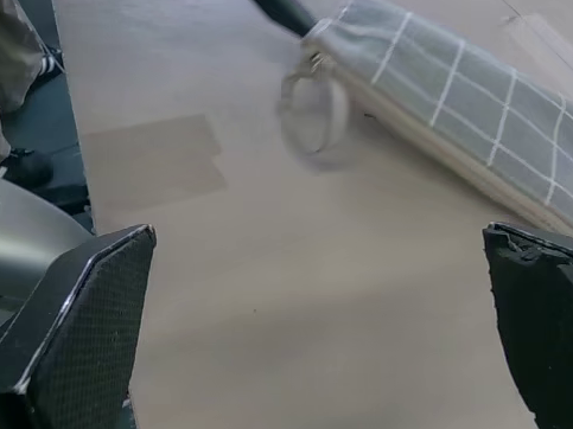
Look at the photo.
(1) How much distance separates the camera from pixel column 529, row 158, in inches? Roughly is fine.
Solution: 11
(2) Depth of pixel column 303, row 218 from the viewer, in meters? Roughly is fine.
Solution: 0.26
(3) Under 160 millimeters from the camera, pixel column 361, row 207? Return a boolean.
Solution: false
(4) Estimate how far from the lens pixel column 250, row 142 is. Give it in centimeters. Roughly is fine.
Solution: 29
